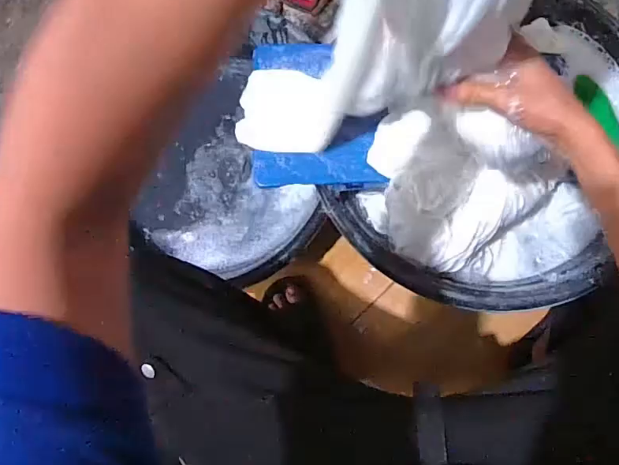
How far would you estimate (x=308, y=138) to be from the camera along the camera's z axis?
59.8 cm

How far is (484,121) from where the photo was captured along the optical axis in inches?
14.80

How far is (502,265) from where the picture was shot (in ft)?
2.154

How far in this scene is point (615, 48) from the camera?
0.601 metres

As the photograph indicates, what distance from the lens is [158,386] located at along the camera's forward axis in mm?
439

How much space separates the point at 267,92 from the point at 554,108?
396 millimetres

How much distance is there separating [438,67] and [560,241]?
46.0cm

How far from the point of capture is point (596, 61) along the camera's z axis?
63.1 centimetres

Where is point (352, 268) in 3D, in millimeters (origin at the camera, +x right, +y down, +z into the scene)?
(75, 63, 840)

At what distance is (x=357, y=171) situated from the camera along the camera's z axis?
2.020 ft

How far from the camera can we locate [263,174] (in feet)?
2.057

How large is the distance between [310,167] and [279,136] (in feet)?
0.188

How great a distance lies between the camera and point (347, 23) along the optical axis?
41.5 centimetres

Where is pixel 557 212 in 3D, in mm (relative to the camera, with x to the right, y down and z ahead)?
(366, -25, 653)

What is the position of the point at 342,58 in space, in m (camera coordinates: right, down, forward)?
(0.032, -0.178, 0.474)
